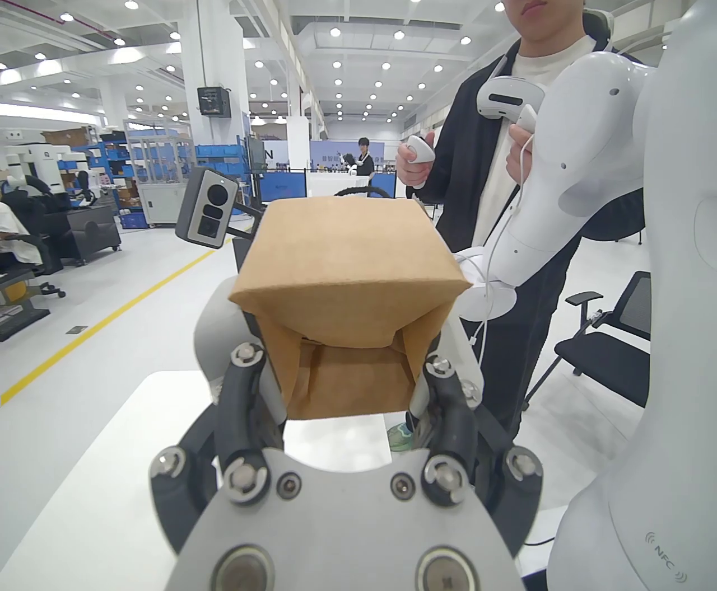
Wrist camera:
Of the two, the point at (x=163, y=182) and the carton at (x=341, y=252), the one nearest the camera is the carton at (x=341, y=252).
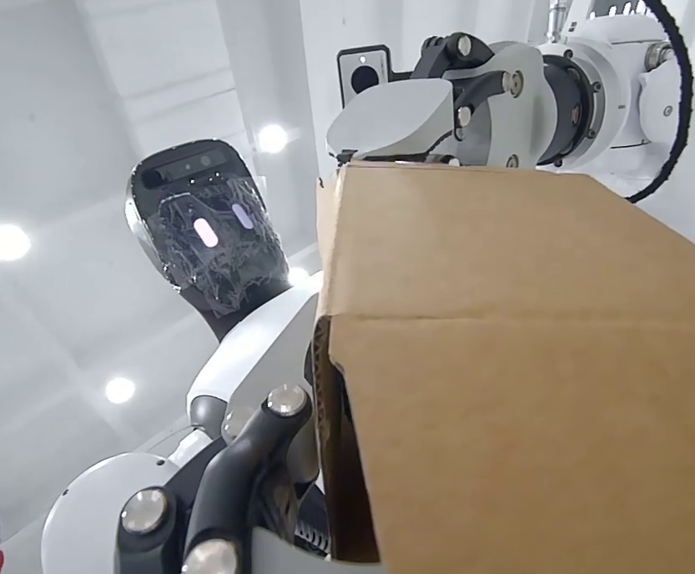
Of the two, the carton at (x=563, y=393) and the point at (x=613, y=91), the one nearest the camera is the carton at (x=563, y=393).
